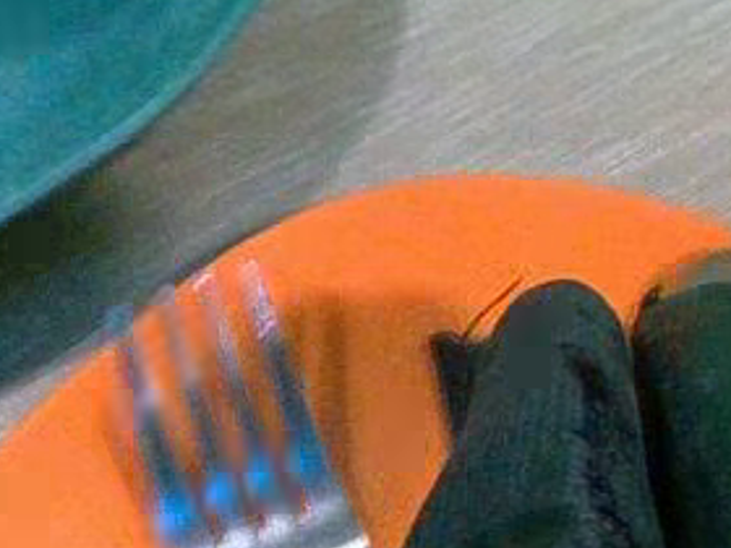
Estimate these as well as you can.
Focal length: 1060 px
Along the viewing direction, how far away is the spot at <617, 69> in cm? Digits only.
22.1
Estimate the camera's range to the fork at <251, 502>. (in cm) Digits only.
14.8
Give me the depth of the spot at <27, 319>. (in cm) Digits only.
18.4
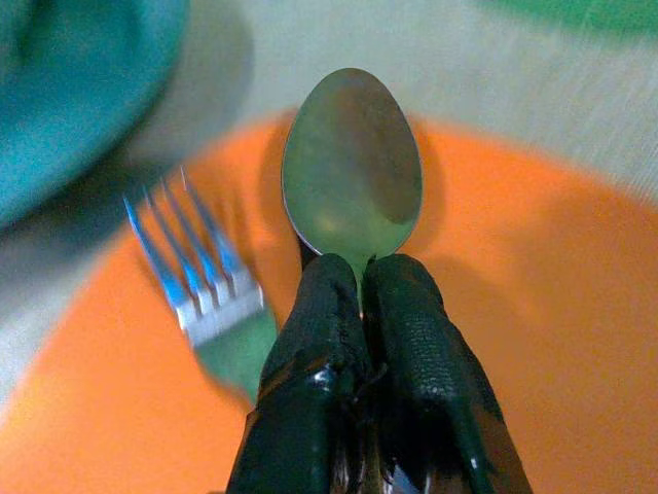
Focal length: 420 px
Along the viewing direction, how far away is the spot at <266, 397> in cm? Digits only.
6.3
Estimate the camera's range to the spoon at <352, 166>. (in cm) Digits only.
13.1
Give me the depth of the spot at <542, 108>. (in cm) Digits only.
15.6
